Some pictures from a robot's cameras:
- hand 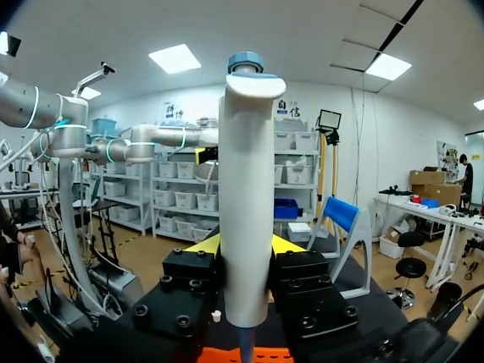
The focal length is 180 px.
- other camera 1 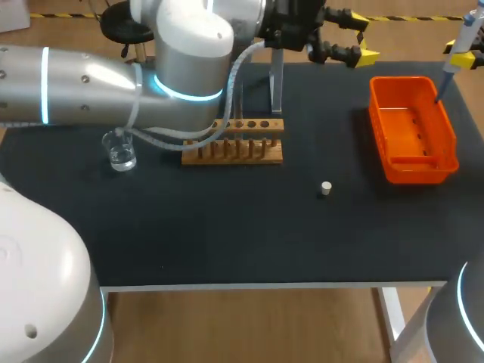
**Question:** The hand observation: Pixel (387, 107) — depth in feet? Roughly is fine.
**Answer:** 7 feet.

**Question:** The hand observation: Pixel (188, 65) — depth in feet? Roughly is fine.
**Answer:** 7 feet.

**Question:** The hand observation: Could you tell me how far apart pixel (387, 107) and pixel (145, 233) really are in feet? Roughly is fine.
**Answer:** 16 feet.

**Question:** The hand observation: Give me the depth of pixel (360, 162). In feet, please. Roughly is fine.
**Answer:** 8 feet.

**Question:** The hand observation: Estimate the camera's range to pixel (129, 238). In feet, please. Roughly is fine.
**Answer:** 7 feet.

